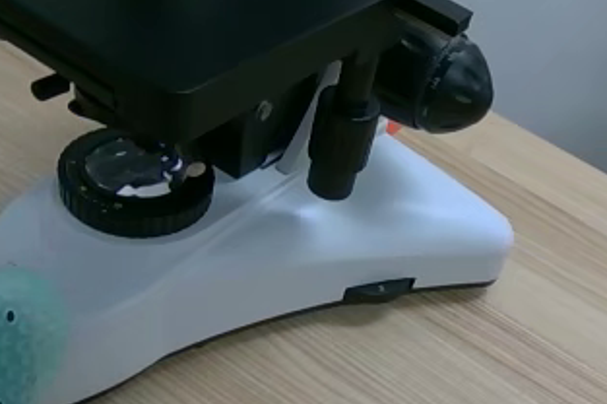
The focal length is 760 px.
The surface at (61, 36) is 19 cm above the tabletop.
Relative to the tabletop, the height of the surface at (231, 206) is 7 cm.
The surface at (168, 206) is 9 cm above the tabletop.
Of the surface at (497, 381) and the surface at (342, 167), the surface at (342, 167) is higher.
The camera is 31 cm above the tabletop.
